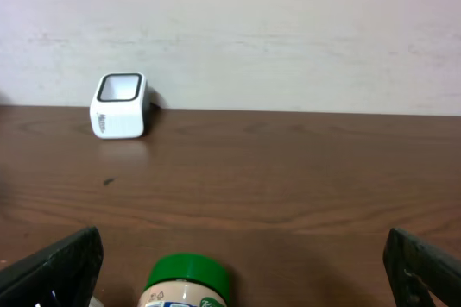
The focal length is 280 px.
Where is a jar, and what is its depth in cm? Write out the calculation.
Position in the image: (187, 284)
Endpoints: (148, 280), (228, 280)
Span in pixels = 228 − 148 = 80 px
Actual span ≈ 6.0 cm
Depth = focal length × actual span / span in pixels = 280 × 6.0 / 80 = 21.0 cm
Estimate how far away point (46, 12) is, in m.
0.531
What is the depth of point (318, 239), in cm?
31.2
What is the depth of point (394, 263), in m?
0.089
